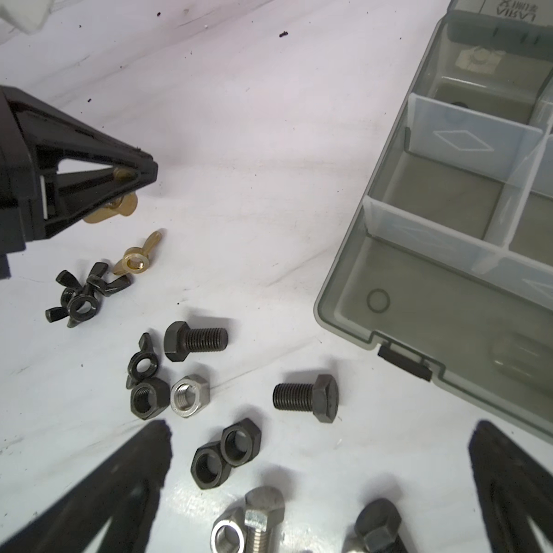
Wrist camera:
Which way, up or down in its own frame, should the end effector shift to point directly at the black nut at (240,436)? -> Down.
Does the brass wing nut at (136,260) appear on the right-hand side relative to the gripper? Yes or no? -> No.
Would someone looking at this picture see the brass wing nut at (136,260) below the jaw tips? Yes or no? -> No.
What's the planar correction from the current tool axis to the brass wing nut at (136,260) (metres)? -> Left: 0.154 metres, down: 0.022 metres.
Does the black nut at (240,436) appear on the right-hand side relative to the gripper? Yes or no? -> No.
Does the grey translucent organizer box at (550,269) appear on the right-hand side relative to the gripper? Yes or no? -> Yes.
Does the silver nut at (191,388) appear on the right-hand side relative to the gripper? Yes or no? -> No.
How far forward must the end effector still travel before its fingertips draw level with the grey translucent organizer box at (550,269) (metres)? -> 0.067 metres.
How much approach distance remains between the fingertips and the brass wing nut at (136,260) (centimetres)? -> 16.9 centimetres.
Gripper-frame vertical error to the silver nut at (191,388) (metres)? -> Down: 0.090 metres.
